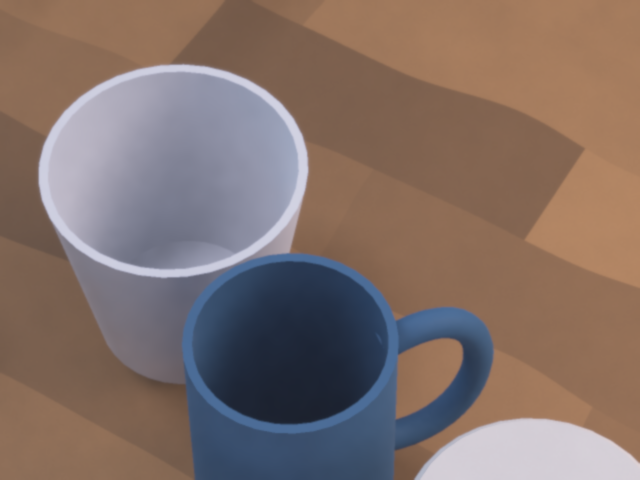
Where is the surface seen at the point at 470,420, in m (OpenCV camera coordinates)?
(0.052, 0.062, 0.825)

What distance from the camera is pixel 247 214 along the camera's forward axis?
2.769 ft

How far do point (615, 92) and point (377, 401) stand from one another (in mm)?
241

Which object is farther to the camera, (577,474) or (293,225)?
(293,225)

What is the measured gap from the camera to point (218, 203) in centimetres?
85.0

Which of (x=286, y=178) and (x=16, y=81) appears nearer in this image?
(x=286, y=178)

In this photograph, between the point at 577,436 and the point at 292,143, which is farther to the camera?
the point at 292,143

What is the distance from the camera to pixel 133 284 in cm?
76.8

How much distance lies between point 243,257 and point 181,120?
0.080 metres

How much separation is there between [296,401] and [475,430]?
0.361 feet

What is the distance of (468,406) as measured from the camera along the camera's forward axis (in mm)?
788

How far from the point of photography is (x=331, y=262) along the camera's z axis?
2.432 ft

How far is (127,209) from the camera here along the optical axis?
0.845 metres

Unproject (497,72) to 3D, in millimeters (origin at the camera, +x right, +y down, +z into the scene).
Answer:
(68, -64, 917)

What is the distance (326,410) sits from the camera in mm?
808

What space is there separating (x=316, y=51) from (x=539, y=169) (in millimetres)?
101

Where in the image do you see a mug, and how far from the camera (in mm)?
[310, 370], 790 mm

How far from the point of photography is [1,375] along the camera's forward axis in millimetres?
837
